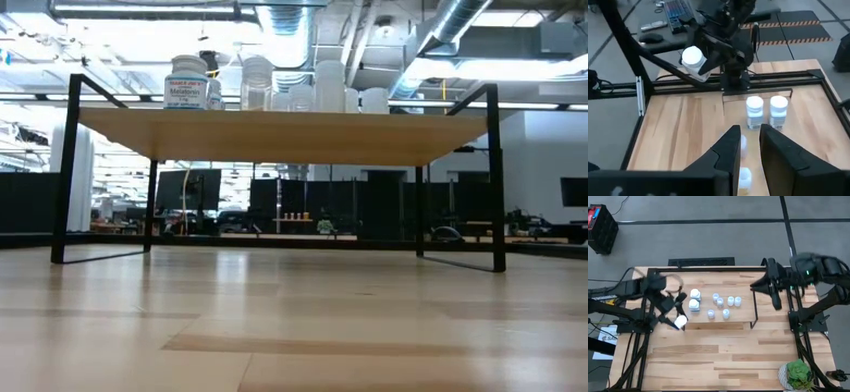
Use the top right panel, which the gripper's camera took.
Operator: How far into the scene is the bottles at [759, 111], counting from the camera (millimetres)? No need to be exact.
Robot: 447
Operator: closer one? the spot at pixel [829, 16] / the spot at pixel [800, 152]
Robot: spot at pixel [800, 152]
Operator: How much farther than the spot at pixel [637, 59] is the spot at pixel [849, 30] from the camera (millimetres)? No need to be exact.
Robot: 1835
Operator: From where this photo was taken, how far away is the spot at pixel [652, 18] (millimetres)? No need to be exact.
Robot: 1311
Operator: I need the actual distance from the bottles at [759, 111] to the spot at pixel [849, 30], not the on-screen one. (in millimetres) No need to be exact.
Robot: 2901
